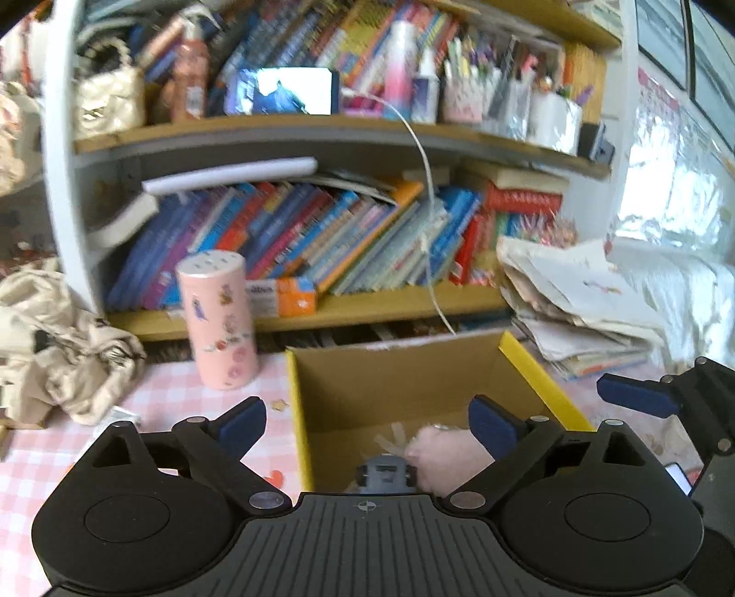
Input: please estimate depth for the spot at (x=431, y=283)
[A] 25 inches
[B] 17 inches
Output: [A] 25 inches
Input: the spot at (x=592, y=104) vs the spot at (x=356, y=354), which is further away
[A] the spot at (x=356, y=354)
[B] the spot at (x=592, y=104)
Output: [B] the spot at (x=592, y=104)
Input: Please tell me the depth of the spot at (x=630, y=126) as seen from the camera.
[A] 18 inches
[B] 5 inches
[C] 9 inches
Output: [A] 18 inches
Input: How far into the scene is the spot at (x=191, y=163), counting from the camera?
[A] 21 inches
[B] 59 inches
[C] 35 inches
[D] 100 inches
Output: [A] 21 inches
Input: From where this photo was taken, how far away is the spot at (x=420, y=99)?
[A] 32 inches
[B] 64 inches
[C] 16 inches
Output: [C] 16 inches
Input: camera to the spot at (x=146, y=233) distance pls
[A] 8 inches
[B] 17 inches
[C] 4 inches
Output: [B] 17 inches
